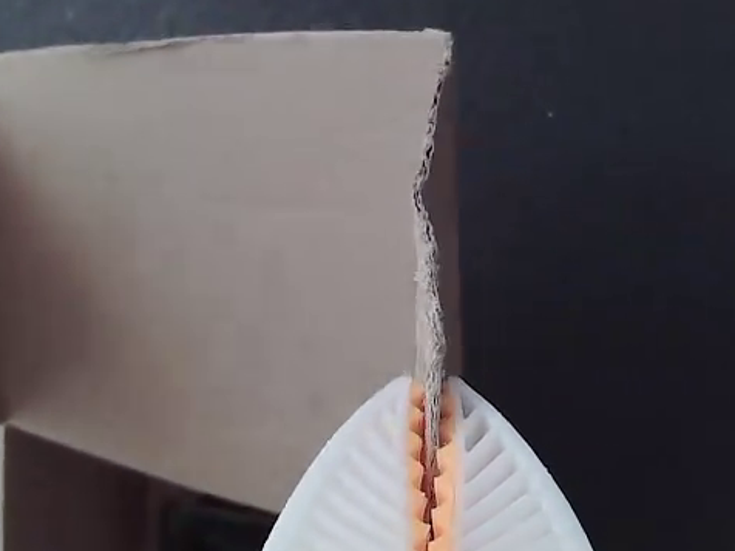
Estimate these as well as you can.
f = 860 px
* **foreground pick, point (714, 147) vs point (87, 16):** Point (714, 147)
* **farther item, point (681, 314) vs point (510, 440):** Point (681, 314)
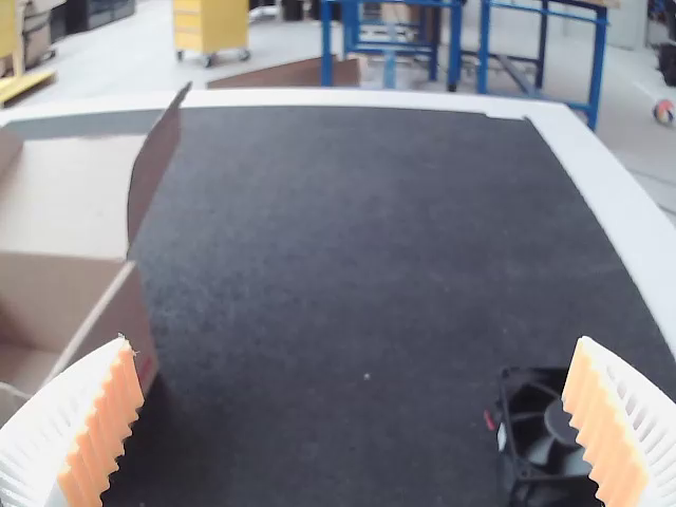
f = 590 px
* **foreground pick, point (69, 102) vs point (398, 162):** Point (398, 162)
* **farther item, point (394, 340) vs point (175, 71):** Point (175, 71)
